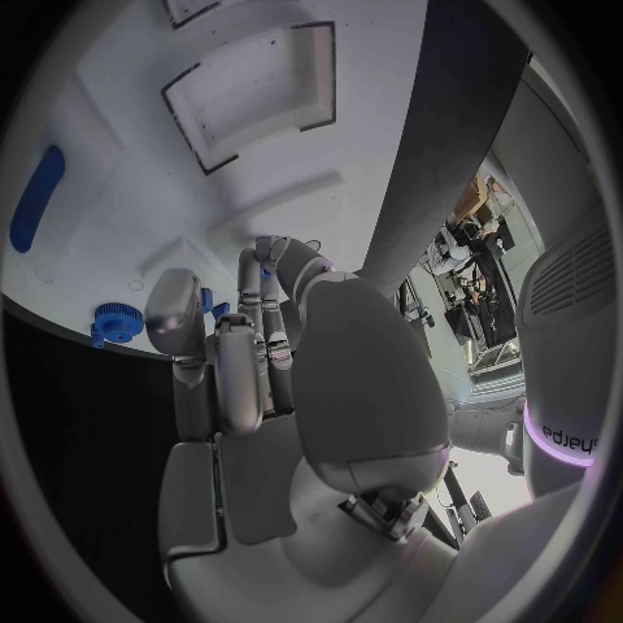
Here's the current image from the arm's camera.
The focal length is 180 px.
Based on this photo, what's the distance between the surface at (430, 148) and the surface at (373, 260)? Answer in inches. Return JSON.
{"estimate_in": 6.8}

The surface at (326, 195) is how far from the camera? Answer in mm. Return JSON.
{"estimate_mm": 122}

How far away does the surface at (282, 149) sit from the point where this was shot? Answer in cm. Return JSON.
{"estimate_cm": 8.8}

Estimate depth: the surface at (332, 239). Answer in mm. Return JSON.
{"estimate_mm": 175}

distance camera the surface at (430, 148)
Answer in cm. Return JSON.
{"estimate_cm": 11.2}

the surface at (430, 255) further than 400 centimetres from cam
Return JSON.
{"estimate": false}

